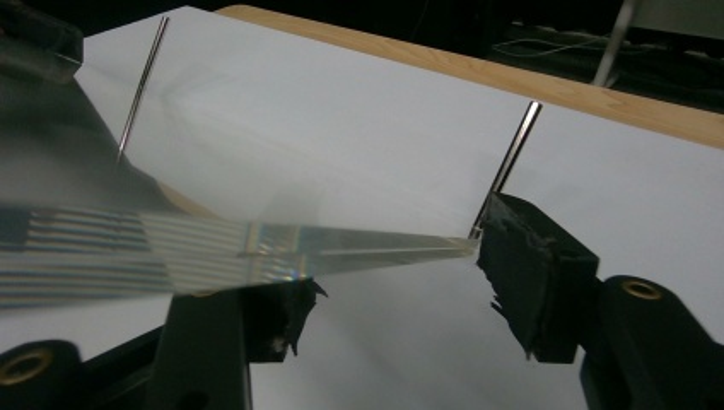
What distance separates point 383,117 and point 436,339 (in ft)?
0.58

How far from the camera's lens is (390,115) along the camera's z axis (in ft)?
0.92

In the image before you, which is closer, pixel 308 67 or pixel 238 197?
pixel 238 197

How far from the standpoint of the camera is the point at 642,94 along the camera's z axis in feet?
4.58

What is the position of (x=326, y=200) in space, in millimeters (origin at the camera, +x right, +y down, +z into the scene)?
(-20, -2, 220)

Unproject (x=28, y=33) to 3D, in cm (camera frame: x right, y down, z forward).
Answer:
(-24.1, -12.4, 26.7)

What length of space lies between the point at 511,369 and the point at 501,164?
4.93 inches

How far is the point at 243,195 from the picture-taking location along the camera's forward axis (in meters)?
0.23

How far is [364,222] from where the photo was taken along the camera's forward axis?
20.5cm

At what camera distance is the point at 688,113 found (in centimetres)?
28.3

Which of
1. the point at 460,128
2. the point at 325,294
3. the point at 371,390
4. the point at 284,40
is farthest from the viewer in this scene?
the point at 284,40

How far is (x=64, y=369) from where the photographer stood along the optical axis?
5.2cm

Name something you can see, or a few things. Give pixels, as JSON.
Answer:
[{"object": "rod", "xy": [509, 158]}, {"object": "plate", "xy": [212, 248]}]

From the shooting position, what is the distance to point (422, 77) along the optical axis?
319mm

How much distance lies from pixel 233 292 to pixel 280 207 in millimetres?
155

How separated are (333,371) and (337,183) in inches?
4.52

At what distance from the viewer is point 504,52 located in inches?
66.88

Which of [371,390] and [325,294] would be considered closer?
[371,390]
